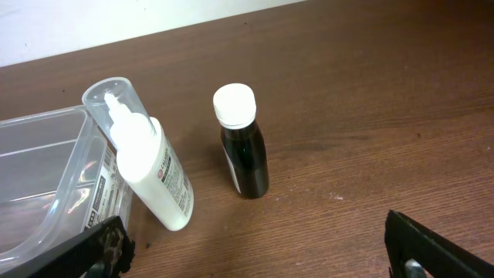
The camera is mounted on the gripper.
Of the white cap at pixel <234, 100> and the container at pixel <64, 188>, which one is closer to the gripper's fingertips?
white cap

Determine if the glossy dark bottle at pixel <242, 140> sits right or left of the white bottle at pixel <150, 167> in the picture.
right

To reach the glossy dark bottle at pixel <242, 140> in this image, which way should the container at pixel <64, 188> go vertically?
up

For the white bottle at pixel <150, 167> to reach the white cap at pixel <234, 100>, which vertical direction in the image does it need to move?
up

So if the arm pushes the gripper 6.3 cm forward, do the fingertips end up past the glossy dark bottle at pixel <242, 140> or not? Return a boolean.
false

